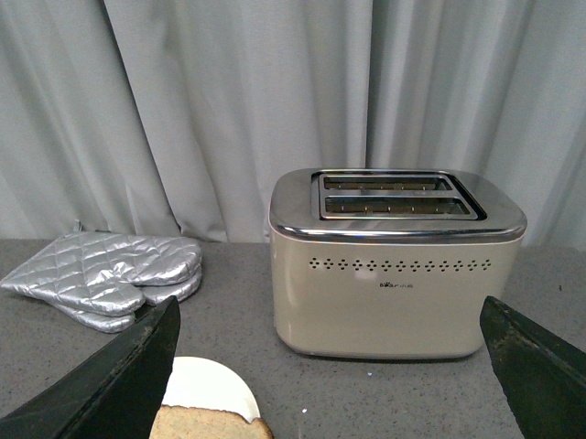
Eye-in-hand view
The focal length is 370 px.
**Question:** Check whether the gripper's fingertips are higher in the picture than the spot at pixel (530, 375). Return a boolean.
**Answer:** true

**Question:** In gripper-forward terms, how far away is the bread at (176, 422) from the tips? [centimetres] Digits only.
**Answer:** 12.5

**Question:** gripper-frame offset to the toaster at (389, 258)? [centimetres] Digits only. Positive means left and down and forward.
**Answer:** (-7.9, +12.4, +19.7)

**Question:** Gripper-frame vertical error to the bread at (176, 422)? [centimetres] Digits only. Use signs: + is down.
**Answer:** +26.5

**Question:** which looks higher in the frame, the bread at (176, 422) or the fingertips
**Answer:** the fingertips

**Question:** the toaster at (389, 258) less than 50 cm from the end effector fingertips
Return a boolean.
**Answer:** true

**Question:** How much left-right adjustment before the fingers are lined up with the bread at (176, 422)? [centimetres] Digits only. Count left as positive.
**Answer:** +11.9

